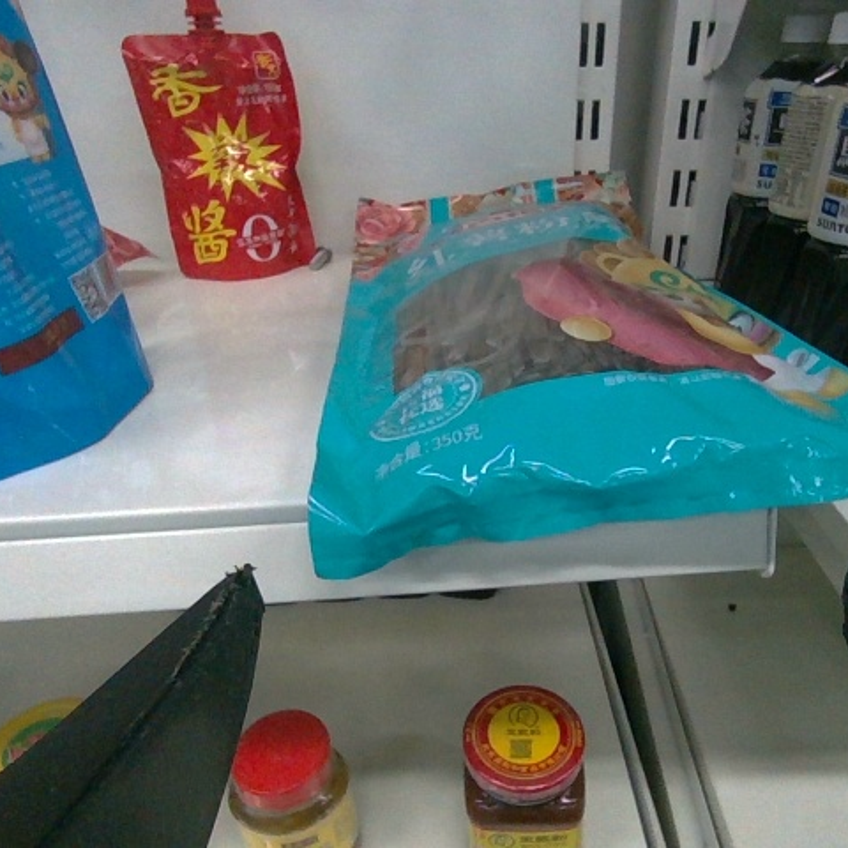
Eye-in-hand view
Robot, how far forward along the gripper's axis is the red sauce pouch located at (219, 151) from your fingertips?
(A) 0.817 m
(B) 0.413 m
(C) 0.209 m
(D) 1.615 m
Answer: B
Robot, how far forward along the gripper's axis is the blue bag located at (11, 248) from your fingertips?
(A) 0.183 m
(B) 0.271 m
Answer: A
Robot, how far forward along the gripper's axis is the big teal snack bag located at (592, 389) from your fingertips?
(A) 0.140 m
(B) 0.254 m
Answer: A
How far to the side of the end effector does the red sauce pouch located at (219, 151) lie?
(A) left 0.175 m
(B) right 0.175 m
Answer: A
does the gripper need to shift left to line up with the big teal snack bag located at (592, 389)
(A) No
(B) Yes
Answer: A
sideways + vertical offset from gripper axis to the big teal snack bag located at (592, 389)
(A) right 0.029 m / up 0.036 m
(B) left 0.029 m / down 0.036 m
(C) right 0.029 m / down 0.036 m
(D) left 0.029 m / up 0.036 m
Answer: C
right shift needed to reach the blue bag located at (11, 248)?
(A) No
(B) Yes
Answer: A
